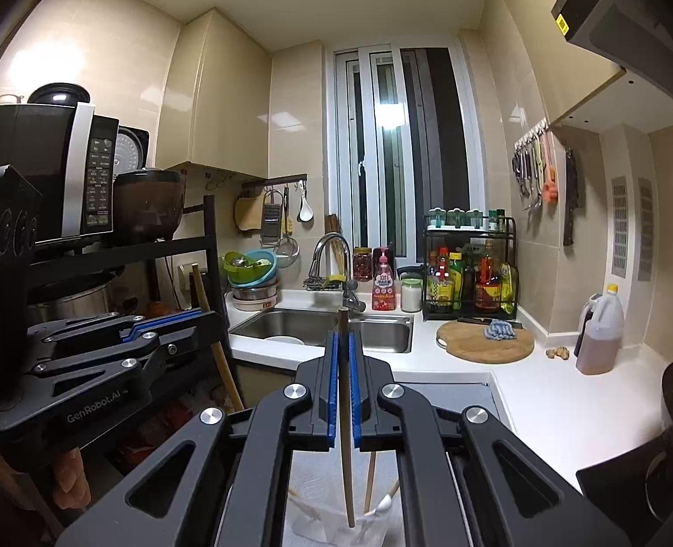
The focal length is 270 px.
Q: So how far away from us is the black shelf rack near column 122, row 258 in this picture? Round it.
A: Approx. 0.45 m
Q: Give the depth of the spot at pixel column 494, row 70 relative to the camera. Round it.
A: Approx. 0.85 m
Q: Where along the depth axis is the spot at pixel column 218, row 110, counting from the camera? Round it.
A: Approx. 0.89 m
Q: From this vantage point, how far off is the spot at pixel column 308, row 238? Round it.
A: Approx. 1.32 m
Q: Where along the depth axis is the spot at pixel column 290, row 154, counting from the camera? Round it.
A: Approx. 1.28 m
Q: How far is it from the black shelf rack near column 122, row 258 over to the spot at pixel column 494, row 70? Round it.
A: Approx. 1.59 m
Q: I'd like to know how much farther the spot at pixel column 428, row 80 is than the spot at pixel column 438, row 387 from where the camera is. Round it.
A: Approx. 0.44 m
